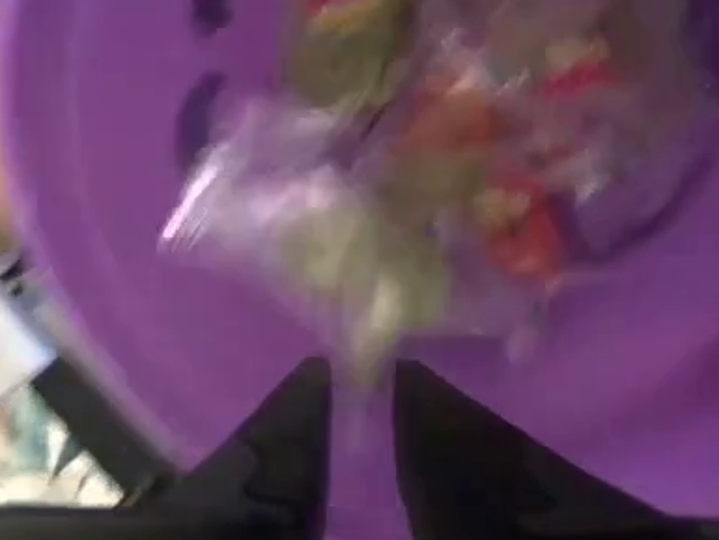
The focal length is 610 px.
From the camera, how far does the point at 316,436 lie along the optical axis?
7.5cm

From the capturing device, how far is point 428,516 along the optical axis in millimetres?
85

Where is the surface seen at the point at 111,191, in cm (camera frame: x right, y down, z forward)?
(-5.6, -1.8, 13.1)

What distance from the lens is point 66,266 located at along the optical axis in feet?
0.412

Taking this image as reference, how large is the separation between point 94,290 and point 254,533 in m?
0.111

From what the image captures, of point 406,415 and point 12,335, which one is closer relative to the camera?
point 406,415

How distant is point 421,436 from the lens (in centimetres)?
8.6

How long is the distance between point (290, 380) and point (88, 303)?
0.063m

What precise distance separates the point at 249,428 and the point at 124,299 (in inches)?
2.99

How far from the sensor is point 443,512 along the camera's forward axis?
79 millimetres

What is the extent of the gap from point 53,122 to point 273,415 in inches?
3.22

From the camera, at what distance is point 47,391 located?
173.3 centimetres

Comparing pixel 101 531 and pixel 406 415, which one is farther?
pixel 406 415

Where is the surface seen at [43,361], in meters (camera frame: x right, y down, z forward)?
(-0.275, 0.080, 0.500)

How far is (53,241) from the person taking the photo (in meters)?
0.123

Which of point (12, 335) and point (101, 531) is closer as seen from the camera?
point (101, 531)

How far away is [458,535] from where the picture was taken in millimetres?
74

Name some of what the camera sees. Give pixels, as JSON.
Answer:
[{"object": "purple bucket", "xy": [645, 404]}, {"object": "pale candy", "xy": [325, 258]}]
